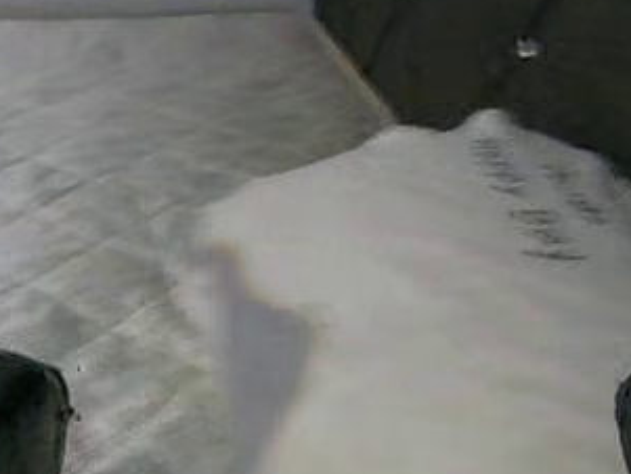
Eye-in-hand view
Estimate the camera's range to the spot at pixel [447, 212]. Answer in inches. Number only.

20.7

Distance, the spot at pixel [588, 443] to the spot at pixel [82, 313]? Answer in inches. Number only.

17.7

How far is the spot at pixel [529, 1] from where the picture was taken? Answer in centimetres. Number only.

75.2

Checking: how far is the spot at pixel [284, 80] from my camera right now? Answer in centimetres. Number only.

114.1

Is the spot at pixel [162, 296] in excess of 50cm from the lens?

Yes.

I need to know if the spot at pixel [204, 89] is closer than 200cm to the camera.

Yes.

